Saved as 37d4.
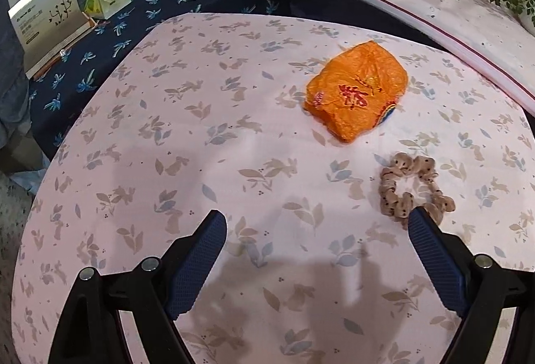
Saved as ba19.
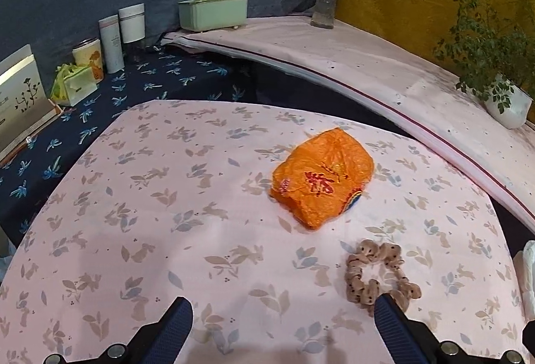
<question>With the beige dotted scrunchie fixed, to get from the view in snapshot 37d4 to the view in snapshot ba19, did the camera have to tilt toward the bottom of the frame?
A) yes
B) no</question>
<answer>B)</answer>
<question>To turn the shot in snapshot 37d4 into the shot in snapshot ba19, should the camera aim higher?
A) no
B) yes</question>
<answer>B)</answer>
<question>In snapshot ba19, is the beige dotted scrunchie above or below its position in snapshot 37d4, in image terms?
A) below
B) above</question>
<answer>A)</answer>
